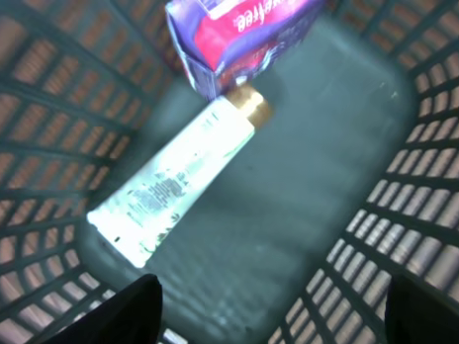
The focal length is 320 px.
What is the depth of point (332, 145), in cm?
34.2
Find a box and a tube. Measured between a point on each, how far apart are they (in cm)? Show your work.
Box: pixel (243, 29), depth ≈ 21.5 cm
Tube: pixel (174, 173), depth ≈ 29.9 cm
Gap across the image ≈ 11.9 cm
Depth gap = 29.9 - 21.5 = 8.4 cm
Distance = √(gap across the image² + depth gap²) = √(11.9² + 8.4²) = 14.6 cm
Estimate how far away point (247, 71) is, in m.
0.29
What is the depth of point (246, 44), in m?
0.22
